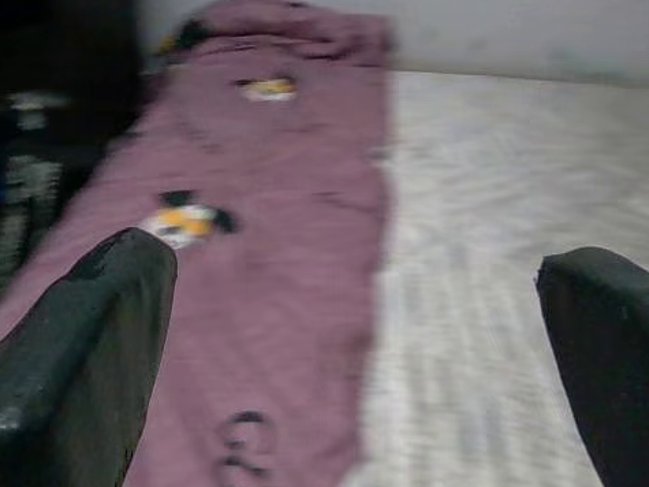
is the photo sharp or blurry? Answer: it's quite blurry, as if the camera was moving.
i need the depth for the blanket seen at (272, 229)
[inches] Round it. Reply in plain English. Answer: In this image, the depth of the blanket seen at (272, 229) is roughly 29 in.
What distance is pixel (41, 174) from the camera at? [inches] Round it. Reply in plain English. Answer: The camera is separated from pixel (41, 174) by 41 in.
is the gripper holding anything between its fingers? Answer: no, nothing
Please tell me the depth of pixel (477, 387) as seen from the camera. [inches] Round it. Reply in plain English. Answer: Pixel (477, 387) is at a depth of 22 in.
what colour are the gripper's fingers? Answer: black or very dark
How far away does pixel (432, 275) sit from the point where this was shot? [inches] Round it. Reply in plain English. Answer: Relative to the camera, pixel (432, 275) sits at a depth of 28 in.
